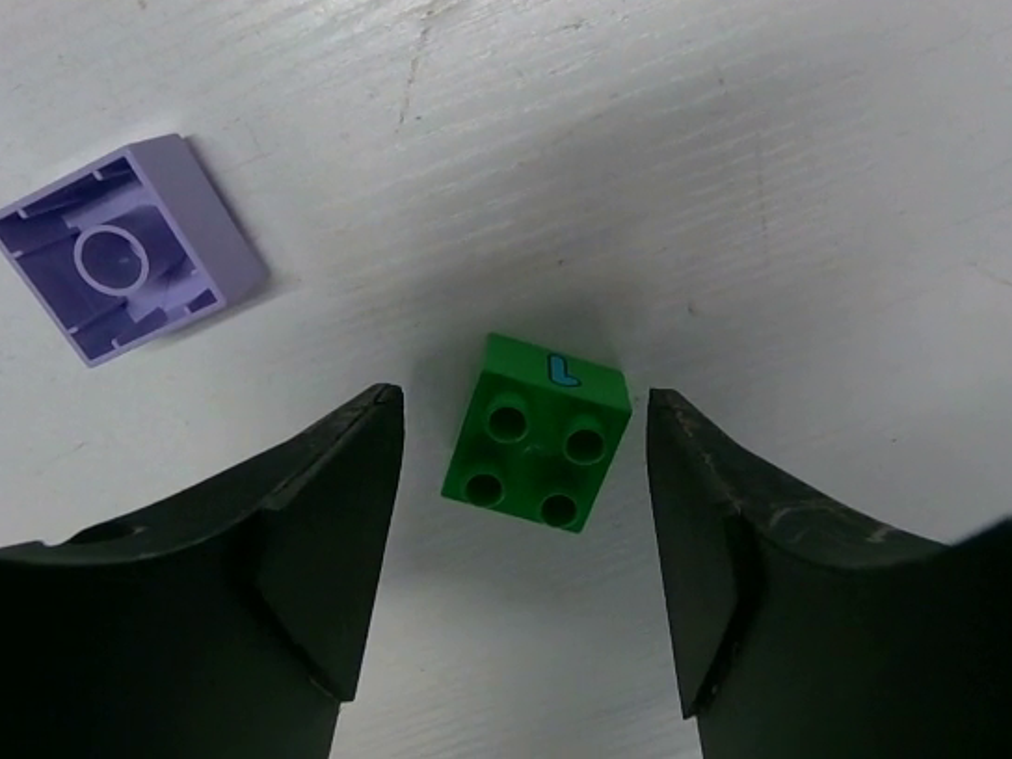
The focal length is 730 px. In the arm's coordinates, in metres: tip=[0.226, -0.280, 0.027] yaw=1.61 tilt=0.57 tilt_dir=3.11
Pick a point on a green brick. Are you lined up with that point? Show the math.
Green brick: pixel (536, 432)
Going straight down, the gripper lands at: (521, 403)
Offset right in the image ~ 0.003 m
Offset up in the image ~ -0.003 m
Image right, in the arm's axes = (cos(yaw), sin(yaw)) = (cos(1.61), sin(1.61)) = (-0.039, 0.999)
Image up, in the arm's axes = (-sin(yaw), cos(yaw)) = (-0.999, -0.039)
Move = offset right * image right + offset up * image up = 0.003 * (-0.039, 0.999) + (-0.003) * (-0.999, -0.039) = (0.003, 0.003) m
Goal = tip + move = (0.226, -0.280) + (0.003, 0.003) = (0.229, -0.277) m
Length of the move = sqrt(0.003**2 + 0.003**2) = 0.004 m
Lined up (within 0.02 m)? 0.004 < 0.02, so yes
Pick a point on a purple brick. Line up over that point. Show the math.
Purple brick: pixel (129, 246)
Going straight down, the gripper lands at: (521, 403)
Offset right in the image ~ -0.075 m
Offset up in the image ~ 0.033 m
Image right, in the arm's axes = (cos(yaw), sin(yaw)) = (cos(1.61), sin(1.61)) = (-0.039, 0.999)
Image up, in the arm's axes = (-sin(yaw), cos(yaw)) = (-0.999, -0.039)
Move = offset right * image right + offset up * image up = -0.075 * (-0.039, 0.999) + 0.033 * (-0.999, -0.039) = (-0.030, -0.076) m
Goal = tip + move = (0.226, -0.280) + (-0.030, -0.076) = (0.196, -0.356) m
Length of the move = sqrt((-0.030)**2 + (-0.076)**2) = 0.082 m
Lined up before moving (within 0.02 m)? 0.082 >= 0.02, so no
